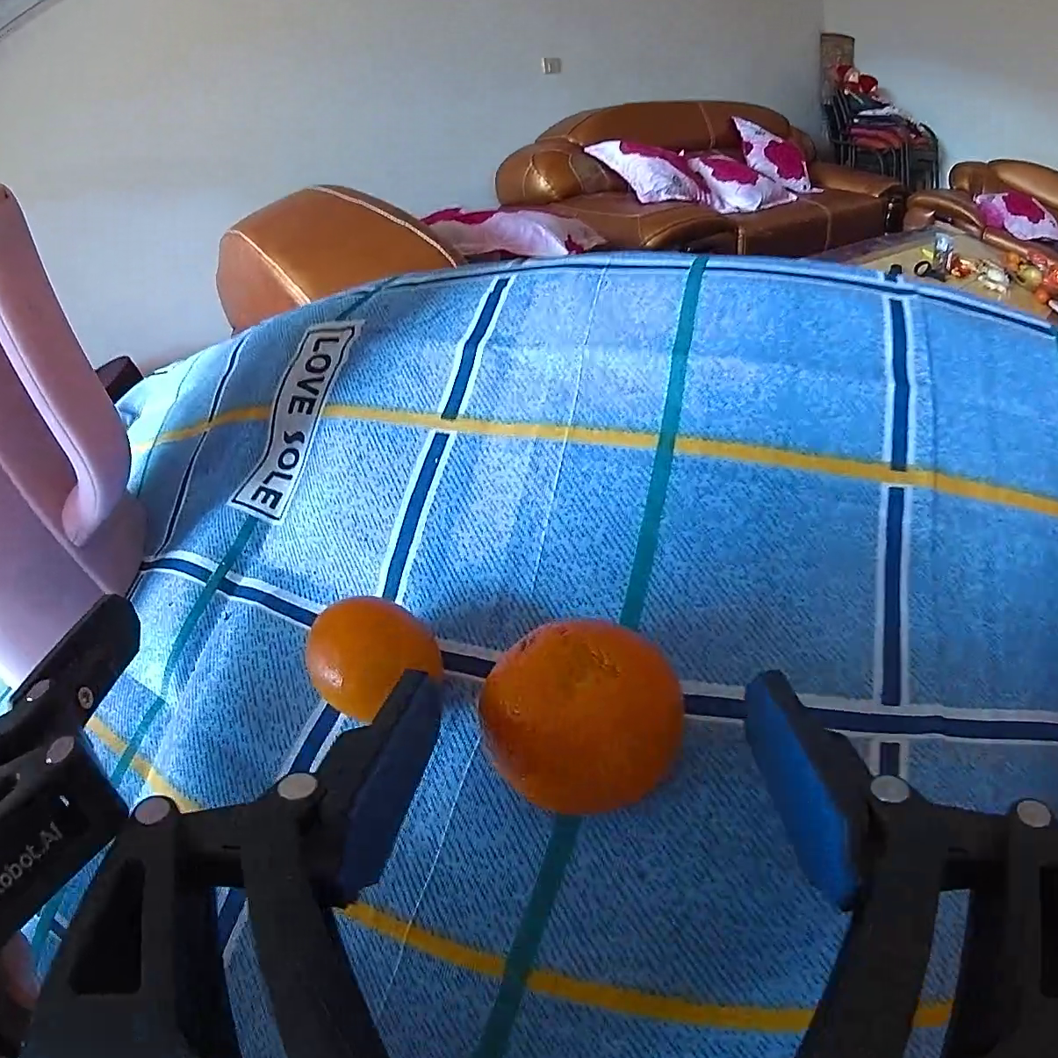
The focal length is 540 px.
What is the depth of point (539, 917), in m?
0.10
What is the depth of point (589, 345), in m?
0.18
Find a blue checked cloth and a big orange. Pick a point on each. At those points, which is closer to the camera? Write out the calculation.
Blue checked cloth: at (873, 488), depth ≈ 15.3 cm
Big orange: at (580, 706), depth ≈ 10.5 cm
Comparison: 10.5 < 15.3
Closer to the camera: big orange
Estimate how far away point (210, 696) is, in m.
0.14
